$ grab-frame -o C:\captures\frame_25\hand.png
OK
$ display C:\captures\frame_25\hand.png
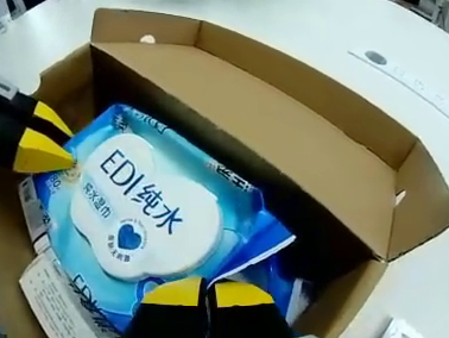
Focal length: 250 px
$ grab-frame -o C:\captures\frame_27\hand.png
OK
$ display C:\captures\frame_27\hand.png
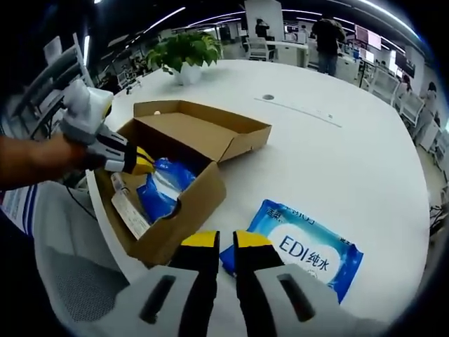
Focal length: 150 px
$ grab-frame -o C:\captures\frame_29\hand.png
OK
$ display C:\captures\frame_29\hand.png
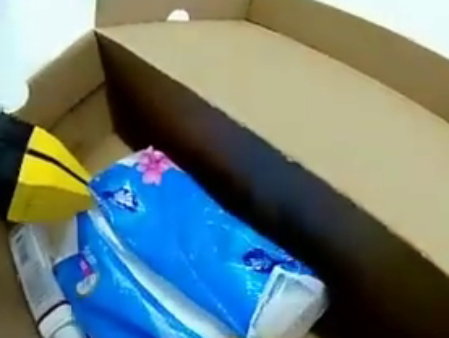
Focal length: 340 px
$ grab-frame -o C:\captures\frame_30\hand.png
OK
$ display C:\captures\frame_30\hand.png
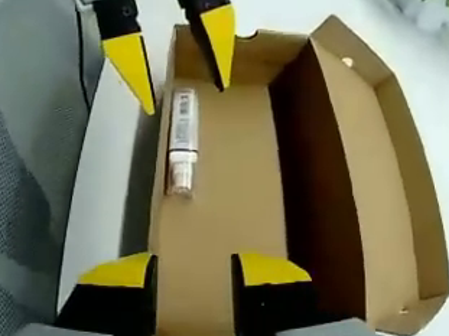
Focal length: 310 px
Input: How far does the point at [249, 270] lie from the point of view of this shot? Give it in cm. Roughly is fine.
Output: Somewhere near 10 centimeters.
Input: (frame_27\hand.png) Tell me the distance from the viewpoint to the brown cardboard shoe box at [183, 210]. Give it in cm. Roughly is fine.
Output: 16 centimeters.
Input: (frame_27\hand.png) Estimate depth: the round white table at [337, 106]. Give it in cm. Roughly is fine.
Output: 38 centimeters, roughly.
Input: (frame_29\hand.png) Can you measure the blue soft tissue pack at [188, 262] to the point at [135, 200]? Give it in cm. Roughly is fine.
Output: About 5 centimeters.
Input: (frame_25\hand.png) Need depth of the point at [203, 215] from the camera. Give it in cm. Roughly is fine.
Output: I'd say 13 centimeters.
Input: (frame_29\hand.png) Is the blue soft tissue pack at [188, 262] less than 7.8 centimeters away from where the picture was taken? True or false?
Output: false
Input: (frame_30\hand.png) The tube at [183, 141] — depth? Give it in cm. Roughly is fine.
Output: 30 centimeters, roughly.
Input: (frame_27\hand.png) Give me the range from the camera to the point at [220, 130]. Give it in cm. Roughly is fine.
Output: I'd say 32 centimeters.
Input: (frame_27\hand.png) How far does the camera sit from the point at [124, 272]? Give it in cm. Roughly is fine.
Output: I'd estimate 16 centimeters.
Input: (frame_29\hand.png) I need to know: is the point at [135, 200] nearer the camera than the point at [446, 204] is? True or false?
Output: false
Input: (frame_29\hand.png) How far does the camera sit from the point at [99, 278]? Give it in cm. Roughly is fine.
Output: Depth: 15 centimeters.
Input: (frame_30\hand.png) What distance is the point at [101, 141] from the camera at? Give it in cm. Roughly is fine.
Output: 32 centimeters from the camera.
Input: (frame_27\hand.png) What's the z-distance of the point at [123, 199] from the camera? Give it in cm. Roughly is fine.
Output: That's 19 centimeters.
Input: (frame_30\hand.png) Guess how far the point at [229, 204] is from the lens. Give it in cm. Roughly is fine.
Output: Around 30 centimeters.
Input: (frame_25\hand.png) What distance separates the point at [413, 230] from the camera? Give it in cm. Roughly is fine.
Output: 9 centimeters from the camera.
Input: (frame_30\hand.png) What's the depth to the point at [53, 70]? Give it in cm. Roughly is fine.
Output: Somewhere near 29 centimeters.
